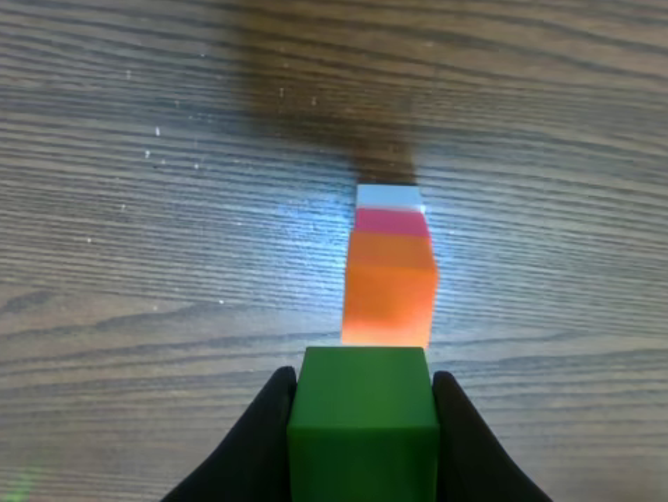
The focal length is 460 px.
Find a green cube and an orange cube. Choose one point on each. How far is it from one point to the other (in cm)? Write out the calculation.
Green cube: pixel (362, 427), depth ≈ 7.8 cm
Orange cube: pixel (390, 264), depth ≈ 12.6 cm
Gap in the image plane ≈ 2.8 cm
Depth gap = 12.6 - 7.8 = 4.8 cm
Straight-line distance = sqrt(gap in the image plane^2 + depth gap^2) = sqrt(2.8^2 + 4.8^2) = 5.6 cm
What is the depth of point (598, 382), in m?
0.236
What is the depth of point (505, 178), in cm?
19.3
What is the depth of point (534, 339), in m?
0.225
